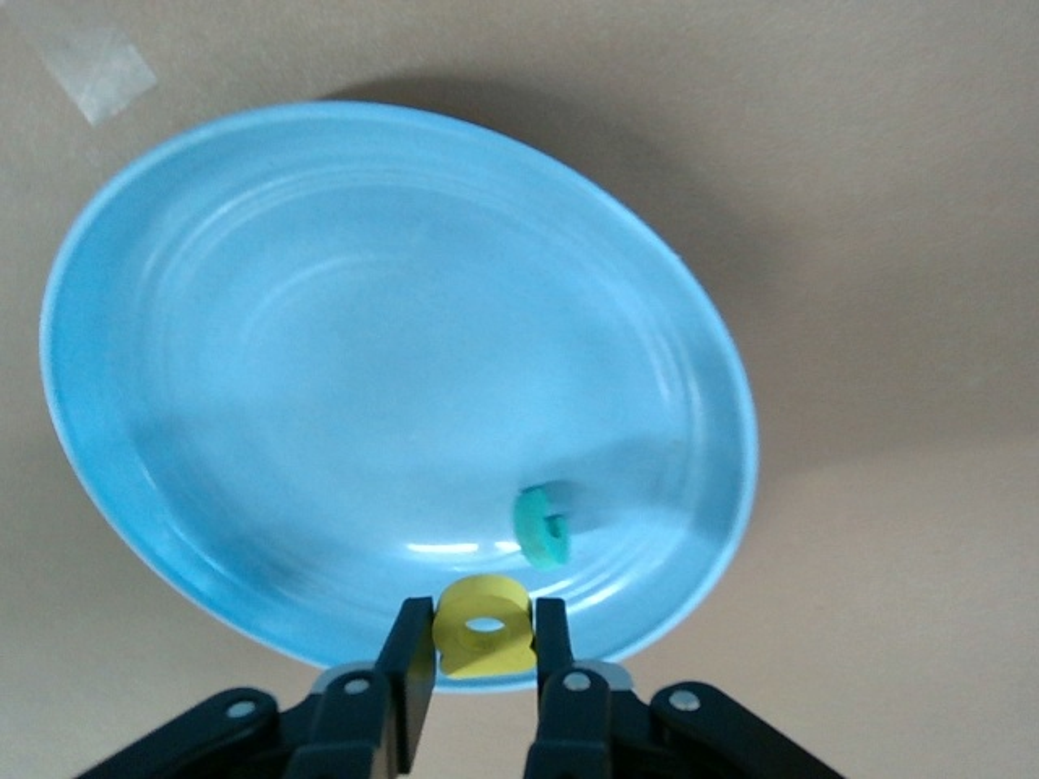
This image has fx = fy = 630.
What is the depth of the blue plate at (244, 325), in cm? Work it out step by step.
Actual span ≈ 18.3 cm
Edge pixels: (47, 391), (744, 376)
Span in pixels = sqrt((744 - 47)^2 + (391 - 376)^2) = 697 px
Distance = focal length * actual span / span in pixels = 630 * 18.3 / 697 = 16.5 cm
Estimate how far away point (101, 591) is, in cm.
25.4
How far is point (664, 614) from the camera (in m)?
0.20
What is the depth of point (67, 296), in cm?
15.4
